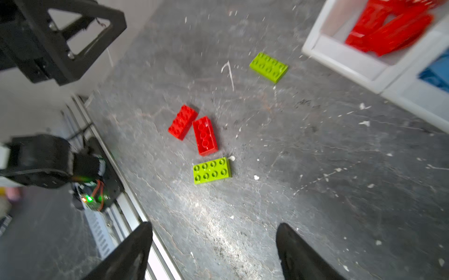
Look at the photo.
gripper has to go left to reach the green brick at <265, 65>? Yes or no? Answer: No
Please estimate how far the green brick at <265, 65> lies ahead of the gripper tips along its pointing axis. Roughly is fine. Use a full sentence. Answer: The fingertips would draw even with the green brick at <265, 65> after a forward move of 25 cm.
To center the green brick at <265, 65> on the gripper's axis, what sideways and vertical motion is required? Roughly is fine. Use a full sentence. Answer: In the gripper frame, pointing the fingers straight at the green brick at <265, 65> calls for a shift of 10 cm right and 7 cm up.
